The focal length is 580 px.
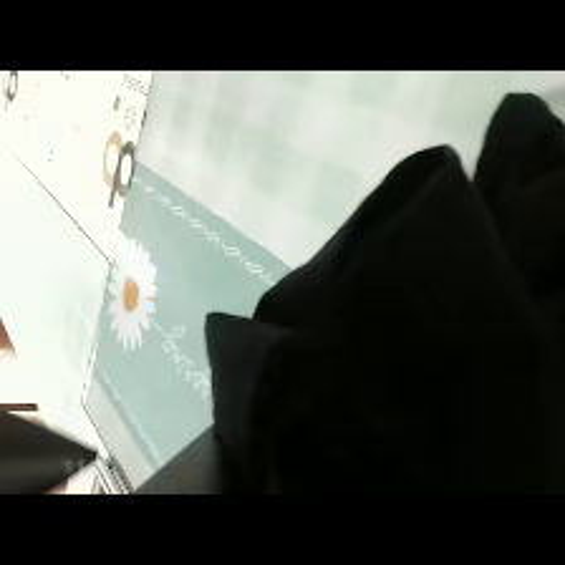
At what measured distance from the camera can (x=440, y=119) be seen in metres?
0.33

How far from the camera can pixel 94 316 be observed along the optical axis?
0.72 metres

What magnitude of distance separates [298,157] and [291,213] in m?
0.04

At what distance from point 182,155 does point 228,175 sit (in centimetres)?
8.3

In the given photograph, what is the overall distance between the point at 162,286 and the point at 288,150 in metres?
0.21

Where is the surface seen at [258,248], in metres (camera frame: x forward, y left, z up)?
(0.458, -0.010, 0.052)

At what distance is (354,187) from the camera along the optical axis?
1.238 feet

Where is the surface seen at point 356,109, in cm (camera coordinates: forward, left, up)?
(38.1, -7.3, 13.5)

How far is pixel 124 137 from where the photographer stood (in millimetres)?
653

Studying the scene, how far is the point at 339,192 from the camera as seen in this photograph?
0.39m

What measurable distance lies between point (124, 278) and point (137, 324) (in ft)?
0.20

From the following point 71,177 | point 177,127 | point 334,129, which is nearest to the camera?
point 334,129

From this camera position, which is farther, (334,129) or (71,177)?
(71,177)

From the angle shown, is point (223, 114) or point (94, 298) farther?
point (94, 298)

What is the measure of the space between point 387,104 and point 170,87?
0.28 meters

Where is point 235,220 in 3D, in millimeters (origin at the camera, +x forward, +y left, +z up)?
(485, 8, 78)

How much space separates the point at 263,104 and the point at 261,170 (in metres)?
0.05

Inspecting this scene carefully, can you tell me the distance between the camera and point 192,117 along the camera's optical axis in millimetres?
541

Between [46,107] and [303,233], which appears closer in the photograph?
[303,233]

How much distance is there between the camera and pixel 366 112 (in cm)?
37.4

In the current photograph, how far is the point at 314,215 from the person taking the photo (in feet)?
1.34

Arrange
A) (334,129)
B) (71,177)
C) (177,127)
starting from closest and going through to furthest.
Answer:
1. (334,129)
2. (177,127)
3. (71,177)

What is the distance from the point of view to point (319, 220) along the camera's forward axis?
1.319ft
